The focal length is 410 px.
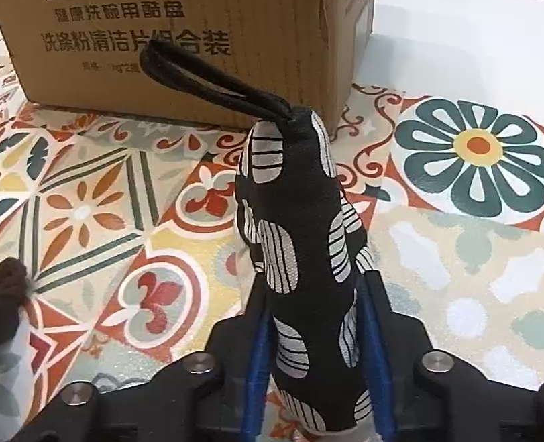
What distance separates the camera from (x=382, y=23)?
30.2cm

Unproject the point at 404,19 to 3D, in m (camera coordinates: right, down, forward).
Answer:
(0.109, -0.168, 0.304)

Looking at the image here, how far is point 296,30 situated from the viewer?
6.30 inches

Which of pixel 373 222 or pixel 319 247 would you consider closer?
pixel 319 247

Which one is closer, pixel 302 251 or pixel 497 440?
pixel 497 440

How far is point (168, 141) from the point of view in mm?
226

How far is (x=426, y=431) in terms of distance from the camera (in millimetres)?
67

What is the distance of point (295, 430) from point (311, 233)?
0.07 meters

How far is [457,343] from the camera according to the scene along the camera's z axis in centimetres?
13.5

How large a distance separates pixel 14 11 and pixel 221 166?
17.4cm

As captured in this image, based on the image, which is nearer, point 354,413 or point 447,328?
point 354,413

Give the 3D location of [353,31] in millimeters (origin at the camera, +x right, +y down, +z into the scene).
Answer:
(41, -99, 198)

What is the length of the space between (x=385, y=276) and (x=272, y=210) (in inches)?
3.14

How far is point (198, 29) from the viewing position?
0.575ft

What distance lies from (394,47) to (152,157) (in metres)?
0.19

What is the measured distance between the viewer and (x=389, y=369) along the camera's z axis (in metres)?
0.08

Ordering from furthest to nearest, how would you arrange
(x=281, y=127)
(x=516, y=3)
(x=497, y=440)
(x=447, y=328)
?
(x=516, y=3) → (x=447, y=328) → (x=281, y=127) → (x=497, y=440)

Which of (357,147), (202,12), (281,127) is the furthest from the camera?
(357,147)

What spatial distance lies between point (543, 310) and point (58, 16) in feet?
0.93

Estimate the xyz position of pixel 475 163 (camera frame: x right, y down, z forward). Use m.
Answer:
(0.103, -0.027, 0.190)

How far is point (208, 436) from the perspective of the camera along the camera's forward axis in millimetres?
72

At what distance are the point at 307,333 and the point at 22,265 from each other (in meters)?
0.14

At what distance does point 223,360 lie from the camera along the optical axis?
0.288 feet
